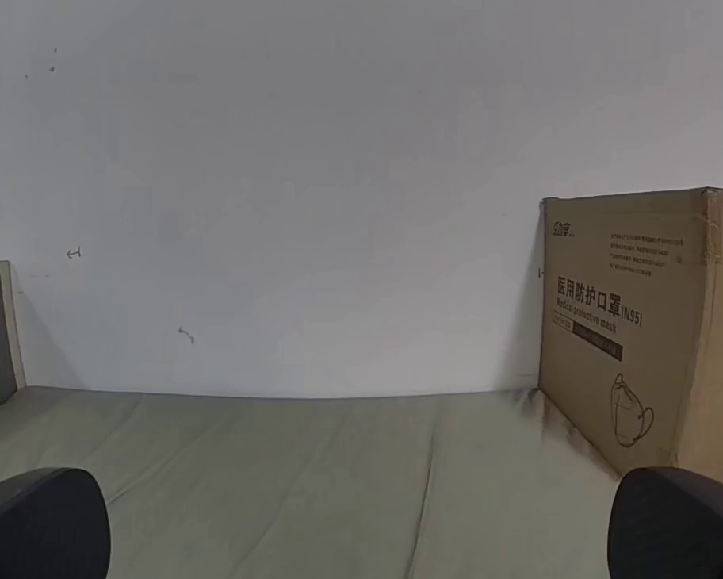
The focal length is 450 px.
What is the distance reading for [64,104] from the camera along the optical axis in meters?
1.023

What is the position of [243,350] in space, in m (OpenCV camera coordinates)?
(-0.305, 0.161, 1.138)

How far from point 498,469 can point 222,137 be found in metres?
0.974

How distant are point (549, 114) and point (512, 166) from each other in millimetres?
182

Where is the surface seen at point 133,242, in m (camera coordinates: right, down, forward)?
(-0.604, -0.119, 1.090)

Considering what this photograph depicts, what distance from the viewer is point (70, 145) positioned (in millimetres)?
1043

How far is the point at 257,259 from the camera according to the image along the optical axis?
43.46 inches

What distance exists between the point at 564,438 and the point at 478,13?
1.049 metres

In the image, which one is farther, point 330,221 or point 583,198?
point 330,221

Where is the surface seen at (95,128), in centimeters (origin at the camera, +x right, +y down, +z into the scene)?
(-72.8, -43.0, 103.9)

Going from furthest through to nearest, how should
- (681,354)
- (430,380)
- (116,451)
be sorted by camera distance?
(430,380) → (116,451) → (681,354)

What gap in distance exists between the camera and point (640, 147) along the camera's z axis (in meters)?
1.064

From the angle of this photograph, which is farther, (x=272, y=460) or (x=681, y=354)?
(x=272, y=460)

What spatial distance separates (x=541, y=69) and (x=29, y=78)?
4.830 feet

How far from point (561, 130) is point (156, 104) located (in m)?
1.069

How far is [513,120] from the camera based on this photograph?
41.61 inches

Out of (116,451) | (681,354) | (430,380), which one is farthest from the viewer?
(430,380)

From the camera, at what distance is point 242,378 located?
1.149 meters

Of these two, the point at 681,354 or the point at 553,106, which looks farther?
the point at 553,106

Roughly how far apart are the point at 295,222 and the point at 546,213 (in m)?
0.639

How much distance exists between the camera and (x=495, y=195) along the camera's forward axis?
108.9 centimetres

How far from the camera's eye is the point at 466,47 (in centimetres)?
102.5

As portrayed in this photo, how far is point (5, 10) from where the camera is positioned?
0.959 m
